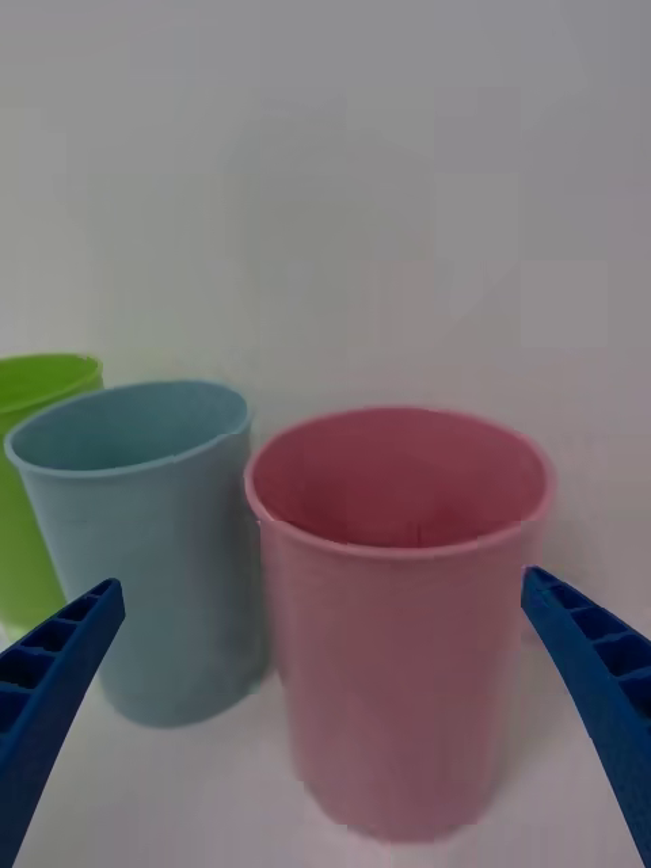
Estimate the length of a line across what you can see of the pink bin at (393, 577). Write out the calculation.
True size ≈ 25.7 cm
Edges: (330, 815), (414, 409)
Size in the image = √((414 - 330)² + (815 - 409)²) = 415 px
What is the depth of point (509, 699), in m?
0.39
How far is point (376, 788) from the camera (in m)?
0.30
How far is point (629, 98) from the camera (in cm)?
27.5
